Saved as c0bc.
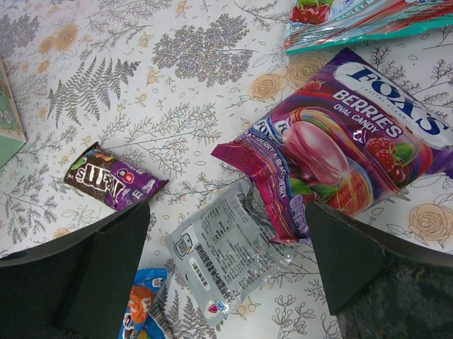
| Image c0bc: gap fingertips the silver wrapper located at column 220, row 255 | 97 mm |
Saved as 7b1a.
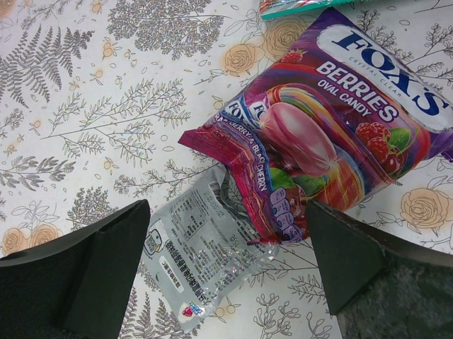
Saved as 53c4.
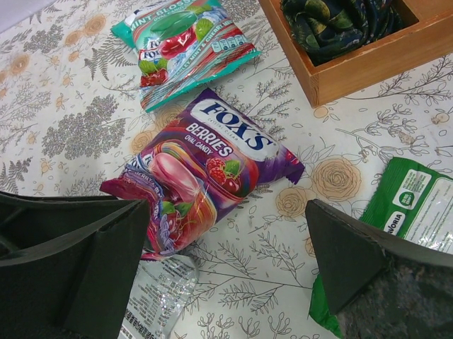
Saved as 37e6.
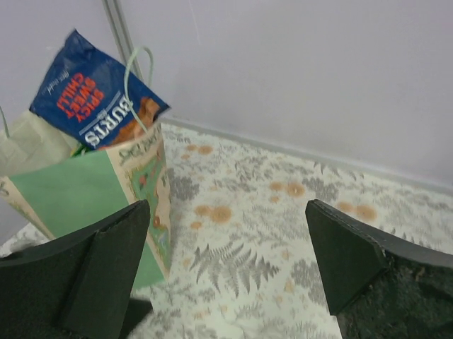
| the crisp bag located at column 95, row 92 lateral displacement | left: 180 mm |
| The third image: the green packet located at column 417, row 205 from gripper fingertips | 135 mm |
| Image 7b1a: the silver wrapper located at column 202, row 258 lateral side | left |
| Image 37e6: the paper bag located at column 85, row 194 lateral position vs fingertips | left: 175 mm |
